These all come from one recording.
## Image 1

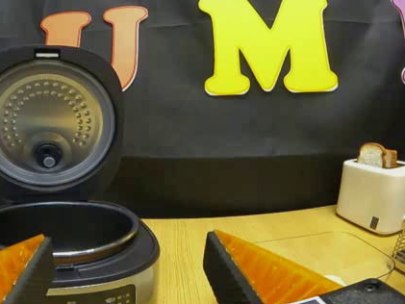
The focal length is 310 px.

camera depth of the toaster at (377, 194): 56.2 centimetres
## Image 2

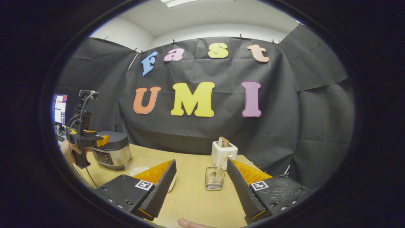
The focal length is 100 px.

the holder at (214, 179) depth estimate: 35.0 centimetres
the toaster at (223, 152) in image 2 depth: 50.9 centimetres
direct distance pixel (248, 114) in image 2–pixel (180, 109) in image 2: 51.3 centimetres
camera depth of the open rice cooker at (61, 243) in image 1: 39.3 centimetres
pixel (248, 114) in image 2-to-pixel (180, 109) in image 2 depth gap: 12.9 centimetres
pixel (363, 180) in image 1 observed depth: 61.4 centimetres
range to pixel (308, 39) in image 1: 65.8 centimetres
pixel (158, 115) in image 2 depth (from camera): 83.7 centimetres
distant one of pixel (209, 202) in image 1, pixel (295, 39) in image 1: pixel (209, 202) in image 1
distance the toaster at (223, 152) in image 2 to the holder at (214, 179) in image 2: 18.8 centimetres
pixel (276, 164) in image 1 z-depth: 73.1 centimetres
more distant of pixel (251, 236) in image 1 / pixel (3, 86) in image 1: pixel (251, 236) in image 1
